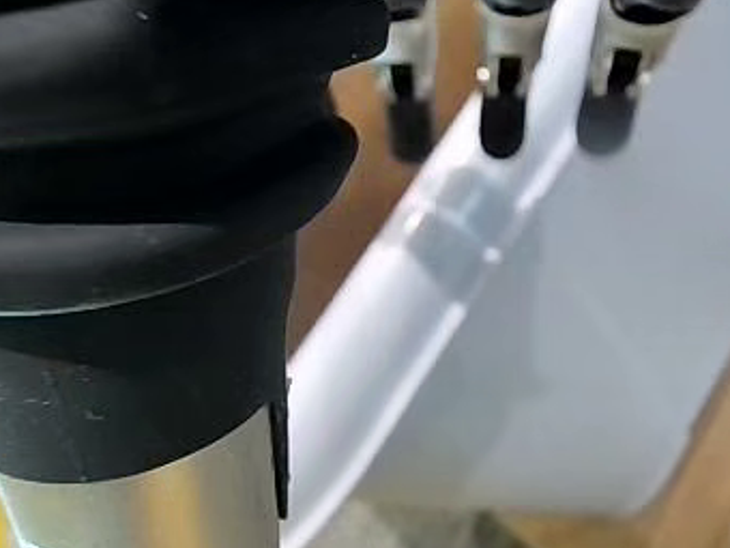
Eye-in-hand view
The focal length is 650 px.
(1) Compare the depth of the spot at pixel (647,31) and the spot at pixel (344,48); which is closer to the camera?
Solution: spot at pixel (344,48)
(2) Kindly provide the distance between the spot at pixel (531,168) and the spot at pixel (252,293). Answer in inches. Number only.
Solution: 6.1
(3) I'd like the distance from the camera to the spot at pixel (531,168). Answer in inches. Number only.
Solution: 8.2
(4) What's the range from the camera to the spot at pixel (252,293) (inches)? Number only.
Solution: 2.9
